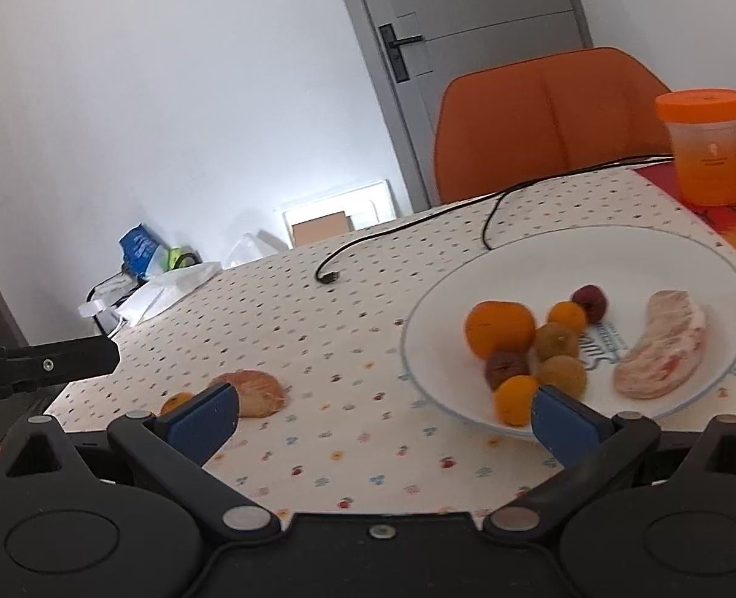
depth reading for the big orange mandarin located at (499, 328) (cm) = 25
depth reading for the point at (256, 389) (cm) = 32
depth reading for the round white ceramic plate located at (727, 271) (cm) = 21
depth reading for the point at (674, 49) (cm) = 90
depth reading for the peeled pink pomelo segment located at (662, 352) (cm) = 20
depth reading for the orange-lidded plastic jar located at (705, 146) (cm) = 33
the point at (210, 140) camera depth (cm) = 180
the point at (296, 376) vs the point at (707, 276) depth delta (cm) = 13
